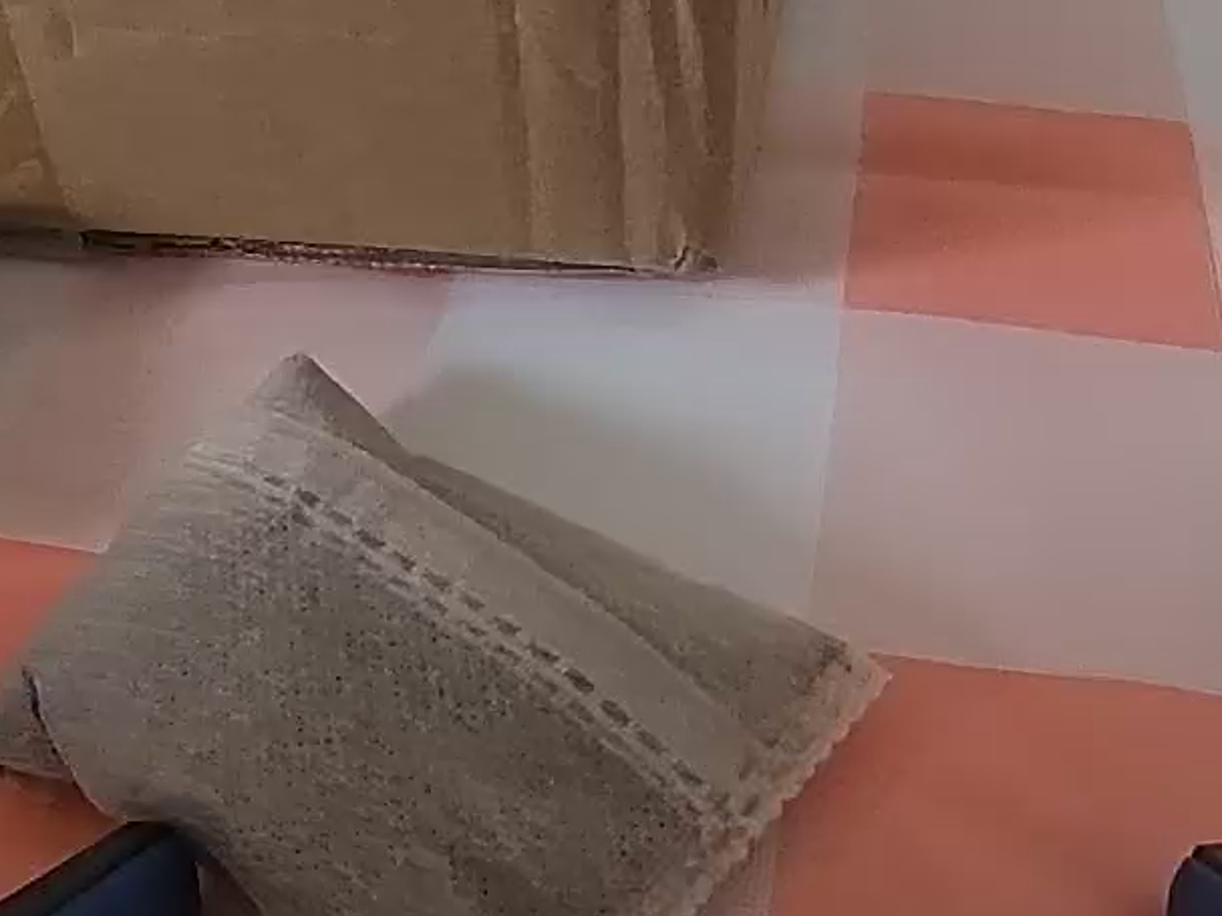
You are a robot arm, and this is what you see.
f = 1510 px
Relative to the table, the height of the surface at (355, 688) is 0.7 inches.
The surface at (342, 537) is 0.9 inches above the table.
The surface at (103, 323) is 0.0 inches above the table.
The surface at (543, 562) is 0.8 inches above the table.
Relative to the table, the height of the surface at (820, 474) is 0.0 inches.
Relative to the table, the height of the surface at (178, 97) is 1.3 inches.
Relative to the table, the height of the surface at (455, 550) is 0.8 inches.
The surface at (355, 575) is 0.8 inches above the table.
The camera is 5.6 inches above the table.
